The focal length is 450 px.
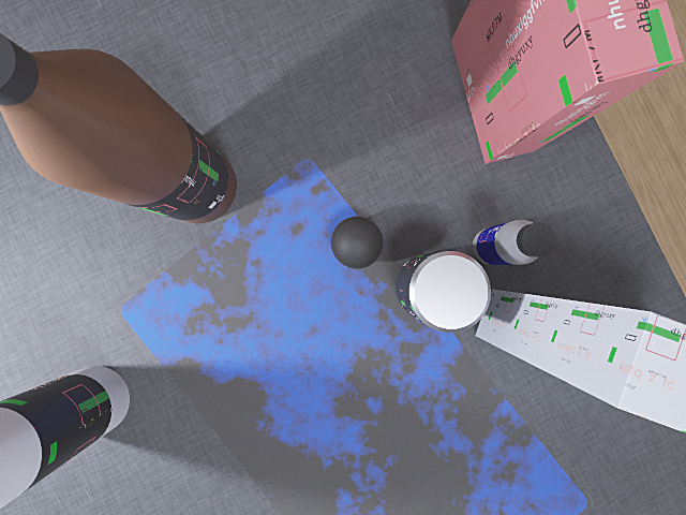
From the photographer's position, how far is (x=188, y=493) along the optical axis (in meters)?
0.508

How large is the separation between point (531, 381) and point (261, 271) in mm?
332

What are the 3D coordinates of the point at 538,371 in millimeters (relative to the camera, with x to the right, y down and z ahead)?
(223, 130, 513)

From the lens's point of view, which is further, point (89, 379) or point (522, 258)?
point (89, 379)

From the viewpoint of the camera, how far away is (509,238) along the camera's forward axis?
0.415 metres

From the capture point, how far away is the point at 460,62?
0.510m

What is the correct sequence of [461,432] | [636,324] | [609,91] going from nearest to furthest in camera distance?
[636,324], [609,91], [461,432]

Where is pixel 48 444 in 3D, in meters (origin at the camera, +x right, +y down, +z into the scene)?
(-0.241, 0.153, 0.369)

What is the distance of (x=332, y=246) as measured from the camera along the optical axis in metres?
0.475

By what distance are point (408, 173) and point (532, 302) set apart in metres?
0.202

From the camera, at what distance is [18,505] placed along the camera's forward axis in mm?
506

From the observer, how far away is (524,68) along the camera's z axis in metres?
0.375

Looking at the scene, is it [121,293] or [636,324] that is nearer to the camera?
[636,324]

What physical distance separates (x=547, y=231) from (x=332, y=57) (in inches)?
12.16

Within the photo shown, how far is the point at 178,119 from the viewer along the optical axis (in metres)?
0.340

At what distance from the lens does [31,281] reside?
512mm

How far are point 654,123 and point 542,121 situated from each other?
1.299 metres
